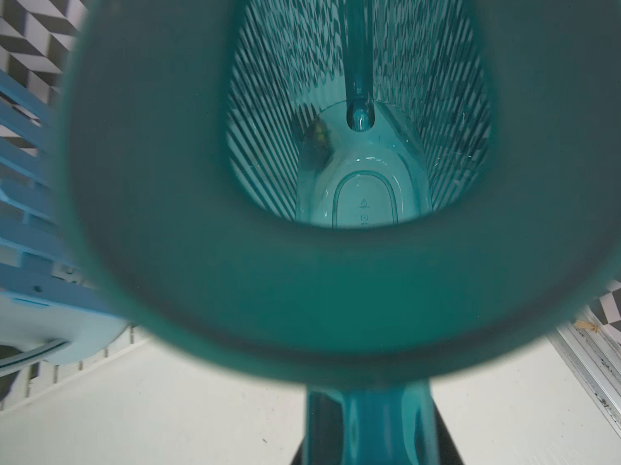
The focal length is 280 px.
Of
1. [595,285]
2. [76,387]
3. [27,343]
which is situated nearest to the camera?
[595,285]

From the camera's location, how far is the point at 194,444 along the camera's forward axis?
0.281m

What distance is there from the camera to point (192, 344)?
48 mm

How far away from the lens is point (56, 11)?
306 mm

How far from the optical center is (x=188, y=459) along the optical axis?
0.278m

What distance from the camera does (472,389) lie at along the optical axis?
23.7 cm

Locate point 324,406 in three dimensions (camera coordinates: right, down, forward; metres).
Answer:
(0.004, 0.047, 0.079)

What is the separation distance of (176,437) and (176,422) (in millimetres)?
12

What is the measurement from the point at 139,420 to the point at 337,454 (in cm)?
33.0

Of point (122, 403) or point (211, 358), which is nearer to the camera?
point (211, 358)

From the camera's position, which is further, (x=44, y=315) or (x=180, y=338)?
(x=44, y=315)

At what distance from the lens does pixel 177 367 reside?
0.318 m

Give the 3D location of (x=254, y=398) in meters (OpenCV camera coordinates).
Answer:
(-0.054, 0.154, 0.284)

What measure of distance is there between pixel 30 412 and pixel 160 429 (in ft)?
0.526

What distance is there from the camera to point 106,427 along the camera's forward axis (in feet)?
1.022

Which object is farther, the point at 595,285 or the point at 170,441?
the point at 170,441

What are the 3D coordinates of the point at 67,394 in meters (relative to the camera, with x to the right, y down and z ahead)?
(-0.263, 0.165, 0.337)

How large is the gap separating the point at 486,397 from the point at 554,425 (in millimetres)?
55

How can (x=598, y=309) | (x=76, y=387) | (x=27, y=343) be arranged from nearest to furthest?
1. (x=598, y=309)
2. (x=27, y=343)
3. (x=76, y=387)

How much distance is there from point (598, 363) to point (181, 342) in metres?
0.345

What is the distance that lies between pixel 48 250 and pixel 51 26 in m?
0.216

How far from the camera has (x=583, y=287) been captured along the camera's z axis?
43mm

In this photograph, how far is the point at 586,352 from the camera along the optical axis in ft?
0.743
